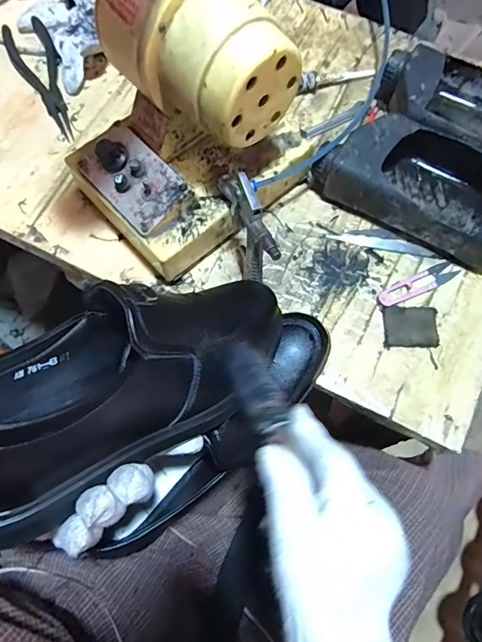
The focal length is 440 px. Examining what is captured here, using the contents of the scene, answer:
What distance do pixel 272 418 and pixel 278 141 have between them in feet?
1.047

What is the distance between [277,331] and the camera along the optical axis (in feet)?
1.258

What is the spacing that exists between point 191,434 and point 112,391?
0.256 feet

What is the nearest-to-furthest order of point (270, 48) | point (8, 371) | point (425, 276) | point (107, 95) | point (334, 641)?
point (334, 641) → point (8, 371) → point (270, 48) → point (425, 276) → point (107, 95)

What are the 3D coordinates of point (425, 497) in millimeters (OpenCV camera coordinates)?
(182, 174, 416)

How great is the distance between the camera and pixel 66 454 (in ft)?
0.841

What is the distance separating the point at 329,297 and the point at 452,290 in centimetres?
13.5

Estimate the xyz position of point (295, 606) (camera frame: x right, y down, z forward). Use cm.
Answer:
(2.9, 15.4, 22.8)

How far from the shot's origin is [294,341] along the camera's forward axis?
0.401 meters

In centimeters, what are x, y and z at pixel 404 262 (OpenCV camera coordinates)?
(18.4, -6.5, 48.7)

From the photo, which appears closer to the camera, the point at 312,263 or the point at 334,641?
the point at 334,641

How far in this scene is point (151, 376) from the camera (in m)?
0.283

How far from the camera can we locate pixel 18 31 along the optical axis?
0.614 metres

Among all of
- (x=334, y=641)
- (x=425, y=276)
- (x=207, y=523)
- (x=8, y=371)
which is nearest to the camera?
(x=334, y=641)

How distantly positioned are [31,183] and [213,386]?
0.378 meters

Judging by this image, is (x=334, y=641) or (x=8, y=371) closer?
(x=334, y=641)

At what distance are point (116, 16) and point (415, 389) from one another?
0.420 metres

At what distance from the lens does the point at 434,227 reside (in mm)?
454

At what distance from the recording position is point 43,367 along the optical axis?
0.992 ft

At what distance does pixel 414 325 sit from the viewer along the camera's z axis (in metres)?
0.450

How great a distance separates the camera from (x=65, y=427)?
0.246 m

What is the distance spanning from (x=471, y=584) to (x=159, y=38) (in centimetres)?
96.4

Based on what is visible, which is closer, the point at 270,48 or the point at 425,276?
the point at 270,48
